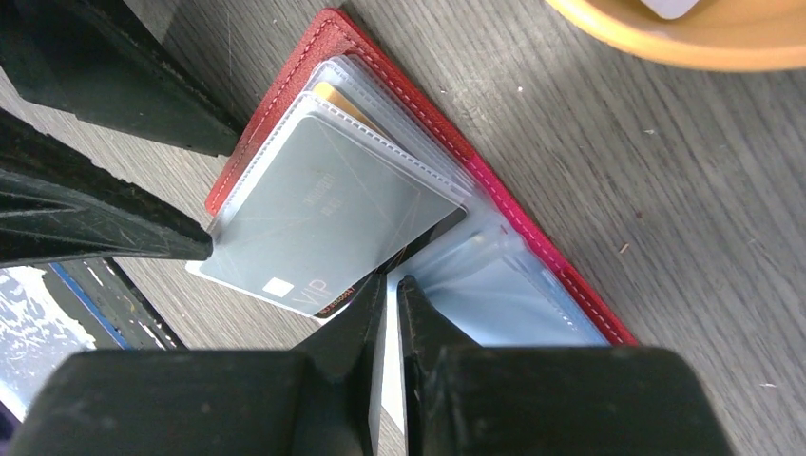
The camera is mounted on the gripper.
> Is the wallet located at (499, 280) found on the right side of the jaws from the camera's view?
yes
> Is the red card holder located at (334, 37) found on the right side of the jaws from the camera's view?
no
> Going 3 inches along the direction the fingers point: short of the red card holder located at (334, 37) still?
no
